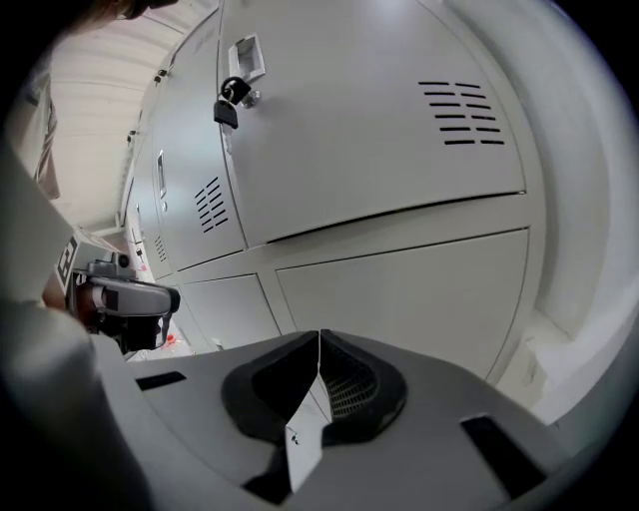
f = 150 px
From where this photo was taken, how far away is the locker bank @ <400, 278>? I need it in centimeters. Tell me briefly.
Close to 12.0 centimetres.
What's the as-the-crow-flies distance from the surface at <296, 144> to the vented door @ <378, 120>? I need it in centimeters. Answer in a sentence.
My estimate is 6.4 centimetres.
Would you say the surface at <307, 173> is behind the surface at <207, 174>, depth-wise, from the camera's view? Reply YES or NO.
NO
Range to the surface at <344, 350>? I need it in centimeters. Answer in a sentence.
It's about 7.5 centimetres away.
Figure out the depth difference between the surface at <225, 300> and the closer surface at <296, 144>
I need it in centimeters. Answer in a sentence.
My estimate is 11.5 centimetres.
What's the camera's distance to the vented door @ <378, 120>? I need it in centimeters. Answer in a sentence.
I'd estimate 8.1 centimetres.
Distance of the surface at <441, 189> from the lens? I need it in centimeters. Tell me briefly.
8.4 centimetres, roughly.
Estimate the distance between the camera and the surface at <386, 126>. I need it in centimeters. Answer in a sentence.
I'd say 8.1 centimetres.
